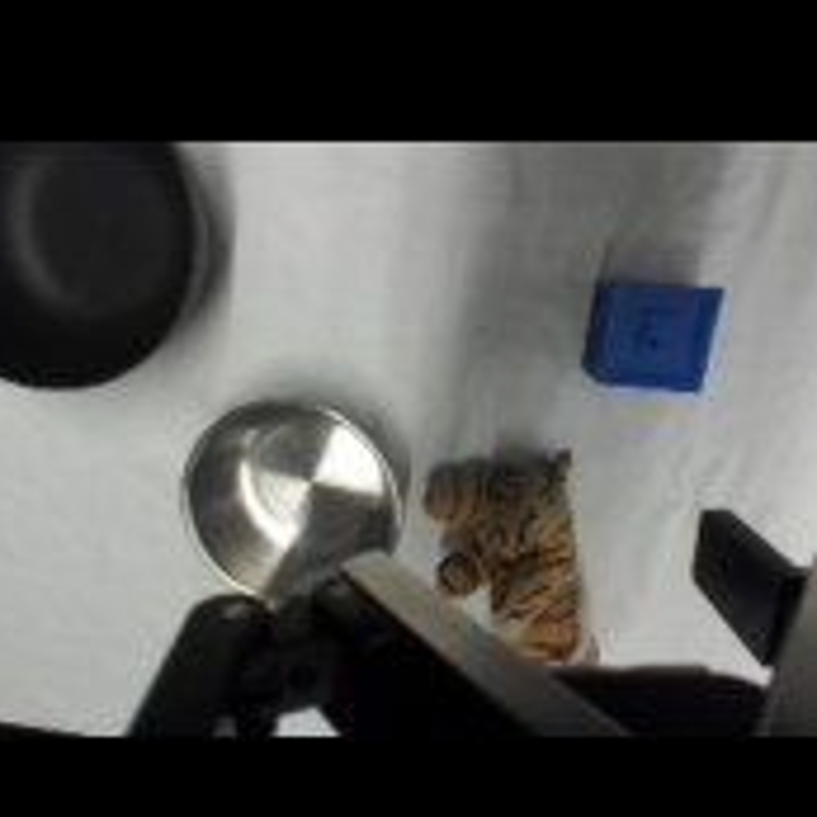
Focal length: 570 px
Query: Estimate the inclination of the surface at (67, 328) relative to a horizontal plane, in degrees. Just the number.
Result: 40
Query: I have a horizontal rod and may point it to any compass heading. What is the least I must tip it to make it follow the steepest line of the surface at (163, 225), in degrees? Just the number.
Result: 0
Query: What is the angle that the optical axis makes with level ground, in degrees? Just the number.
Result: 77
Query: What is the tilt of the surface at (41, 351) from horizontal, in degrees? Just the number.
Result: 63
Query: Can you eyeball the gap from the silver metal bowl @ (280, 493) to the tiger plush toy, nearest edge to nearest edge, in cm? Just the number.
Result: 1.9
